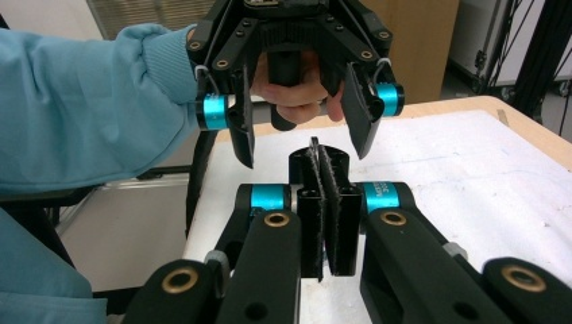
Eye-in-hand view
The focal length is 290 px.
When point (130,246) and point (533,146) are compared by camera distance, the farther is point (130,246).
Of point (77,126) and point (471,89), the more distant from the viewpoint is point (471,89).
Between point (534,155) and point (111,304), the one closer to the camera is point (534,155).
